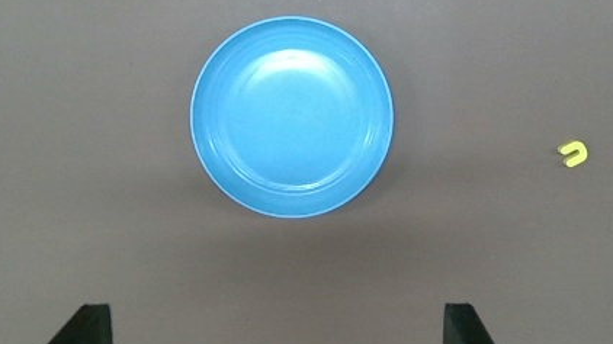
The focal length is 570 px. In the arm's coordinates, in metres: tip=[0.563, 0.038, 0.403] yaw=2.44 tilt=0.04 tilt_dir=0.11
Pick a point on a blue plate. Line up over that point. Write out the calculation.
Blue plate: at (292, 115)
Where the gripper would land: (316, 118)
Gap right in the picture ≈ -0.024 m
Gap up in the picture ≈ 0.003 m
Picture right, in the arm's axes = (cos(yaw), sin(yaw)) = (cos(2.44), sin(2.44)) = (-0.764, 0.645)
Picture up, in the arm's axes = (-sin(yaw), cos(yaw)) = (-0.645, -0.764)
Move = gap right · picture right + gap up · picture up = -0.024 · (-0.764, 0.645) + 0.003 · (-0.645, -0.764) = (0.016, -0.018) m
New position = tip + move = (0.563, 0.038) + (0.016, -0.018) = (0.579, 0.020) m
Length of the move = √(0.016² + (-0.018)²) = 0.024 m
Lined up before the move (within 0.02 m)? 0.024 ≥ 0.02, so no
